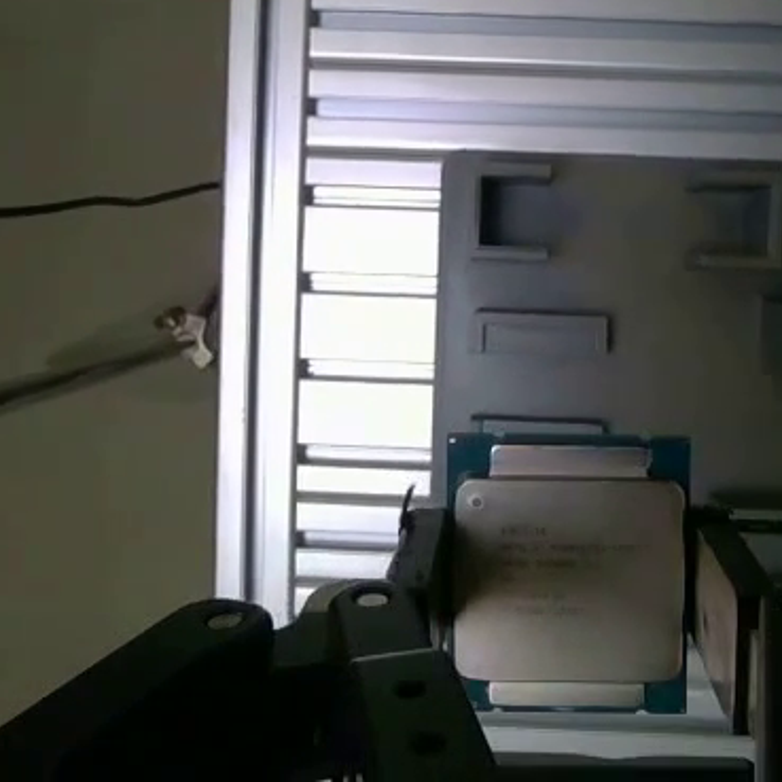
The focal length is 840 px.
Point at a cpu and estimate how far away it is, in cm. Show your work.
Position in the image: (571, 581)
Edge pixels: (567, 437), (567, 711)
Size in pixels = 711 - 437 = 274 px
Physical size ~ 5.1 cm
Distance = focal length * physical size / size in pixels = 840 * 5.1 / 274 = 15.6 cm
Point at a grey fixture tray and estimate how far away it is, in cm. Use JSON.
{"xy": [672, 316], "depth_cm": 37.2}
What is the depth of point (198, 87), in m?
1.20
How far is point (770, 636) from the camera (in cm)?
10.9
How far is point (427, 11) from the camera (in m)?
0.38
